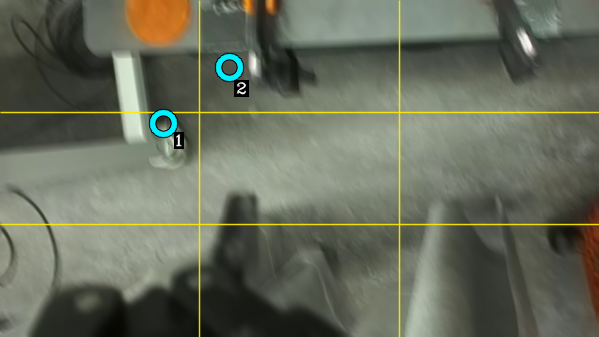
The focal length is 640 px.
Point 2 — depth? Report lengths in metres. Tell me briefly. Depth: 1.33 m.
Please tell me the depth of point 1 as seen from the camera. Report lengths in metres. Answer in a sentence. I'd say 1.37 m.
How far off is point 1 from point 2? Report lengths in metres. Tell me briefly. Around 0.19 m, point to point.
